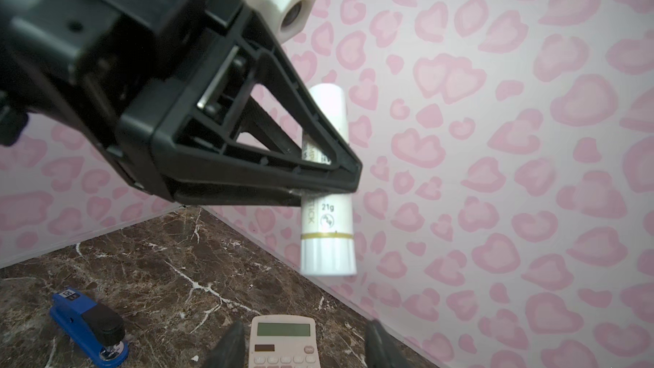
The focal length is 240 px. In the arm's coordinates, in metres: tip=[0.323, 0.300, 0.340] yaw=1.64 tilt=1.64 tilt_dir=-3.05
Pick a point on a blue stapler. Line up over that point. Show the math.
Blue stapler: pixel (89, 322)
Spot straight below the gripper: below the image
Gap right in the image ~ -0.237 m
Gap up in the image ~ 0.178 m
Image right, in the arm's axes = (cos(yaw), sin(yaw)) = (cos(1.64), sin(1.64)) = (-0.069, 0.998)
Image up, in the arm's axes = (-sin(yaw), cos(yaw)) = (-0.998, -0.069)
Move = gap right * image right + gap up * image up = -0.237 * (-0.069, 0.998) + 0.178 * (-0.998, -0.069) = (-0.161, -0.249) m
New position = tip + move = (0.323, 0.300) + (-0.161, -0.249) = (0.162, 0.051) m
Length of the move = sqrt((-0.161)**2 + (-0.249)**2) = 0.297 m
Already lined up (within 0.02 m)? 0.297 >= 0.02, so no
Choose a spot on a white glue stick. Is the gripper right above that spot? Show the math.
White glue stick: pixel (328, 257)
Spot straight below the gripper: below the image
Gap right in the image ~ 0.009 m
Gap up in the image ~ 0.015 m
Image right, in the arm's axes = (cos(yaw), sin(yaw)) = (cos(1.64), sin(1.64)) = (-0.069, 0.998)
Image up, in the arm's axes = (-sin(yaw), cos(yaw)) = (-0.998, -0.069)
Move = gap right * image right + gap up * image up = 0.009 * (-0.069, 0.998) + 0.015 * (-0.998, -0.069) = (-0.016, 0.008) m
New position = tip + move = (0.323, 0.300) + (-0.016, 0.008) = (0.307, 0.308) m
Length of the move = sqrt((-0.016)**2 + 0.008**2) = 0.018 m
Lined up (within 0.02 m)? 0.018 < 0.02, so yes
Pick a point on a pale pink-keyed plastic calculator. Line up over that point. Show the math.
Pale pink-keyed plastic calculator: pixel (285, 362)
Spot straight below the gripper: below the image
Gap right in the image ~ 0.051 m
Gap up in the image ~ 0.190 m
Image right, in the arm's axes = (cos(yaw), sin(yaw)) = (cos(1.64), sin(1.64)) = (-0.069, 0.998)
Image up, in the arm's axes = (-sin(yaw), cos(yaw)) = (-0.998, -0.069)
Move = gap right * image right + gap up * image up = 0.051 * (-0.069, 0.998) + 0.190 * (-0.998, -0.069) = (-0.193, 0.038) m
New position = tip + move = (0.323, 0.300) + (-0.193, 0.038) = (0.130, 0.338) m
Length of the move = sqrt((-0.193)**2 + 0.038**2) = 0.197 m
Already lined up (within 0.02 m)? 0.197 >= 0.02, so no
